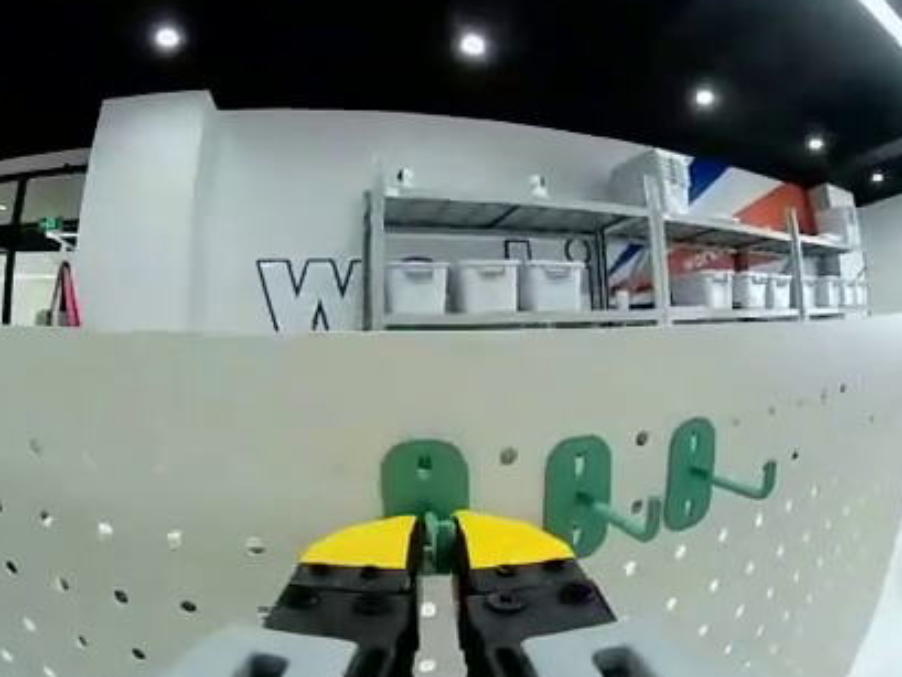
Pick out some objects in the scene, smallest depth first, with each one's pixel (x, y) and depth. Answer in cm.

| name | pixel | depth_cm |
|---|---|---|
| white storage bin | [413, 287] | 208.2 |
| white storage bin | [477, 285] | 212.8 |
| white storage bin | [543, 285] | 216.2 |
| grey metal shelf | [409, 212] | 229.1 |
| white storage bin | [748, 287] | 247.1 |
| white storage bin | [667, 175] | 252.2 |
| white storage bin | [698, 287] | 252.8 |
| grey metal shelf | [680, 228] | 259.5 |
| white storage bin | [777, 285] | 263.9 |

